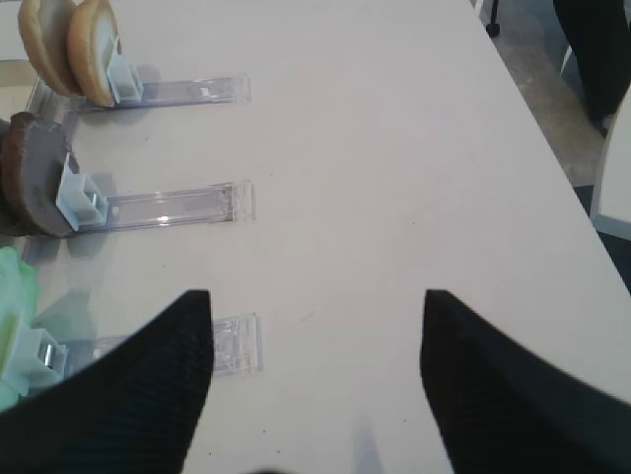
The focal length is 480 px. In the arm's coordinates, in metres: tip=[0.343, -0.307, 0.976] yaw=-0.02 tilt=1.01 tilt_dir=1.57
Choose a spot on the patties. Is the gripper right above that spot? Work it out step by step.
Patties: pixel (30, 188)
Spot straight below the gripper: (324, 467)
Error right in the picture ≈ -0.192 m
Error up in the picture ≈ 0.155 m
Picture right, in the arm's axes = (cos(yaw), sin(yaw)) = (cos(-0.02), sin(-0.02)) = (1.000, -0.020)
Picture up, in the arm's axes = (-sin(yaw), cos(yaw)) = (0.020, 1.000)
Move = error right * picture right + error up * picture up = -0.192 * (1.000, -0.020) + 0.155 * (0.020, 1.000) = (-0.189, 0.159) m
New position = tip + move = (0.343, -0.307) + (-0.189, 0.159) = (0.154, -0.148) m
Length of the move = sqrt((-0.189)^2 + 0.159^2) = 0.247 m
Lined up (within 0.02 m)? 0.247 >= 0.02, so no
